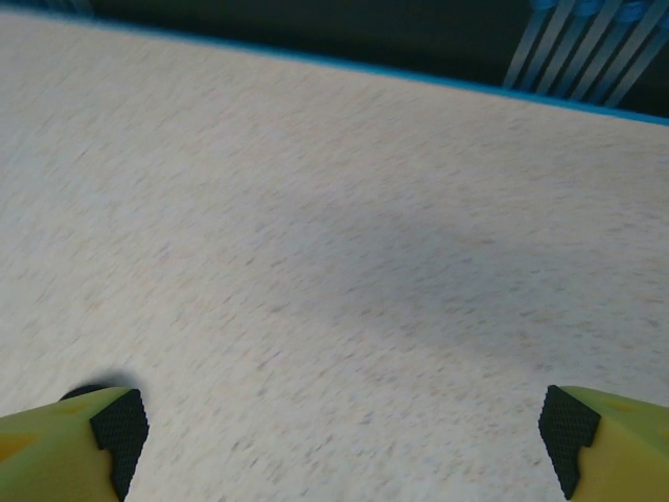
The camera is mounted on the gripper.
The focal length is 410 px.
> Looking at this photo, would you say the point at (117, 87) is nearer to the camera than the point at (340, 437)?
nope
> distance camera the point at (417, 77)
44.1 cm
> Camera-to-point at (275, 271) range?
32.5 cm
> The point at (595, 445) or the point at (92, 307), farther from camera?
the point at (92, 307)
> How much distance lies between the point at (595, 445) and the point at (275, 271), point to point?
26.9 cm
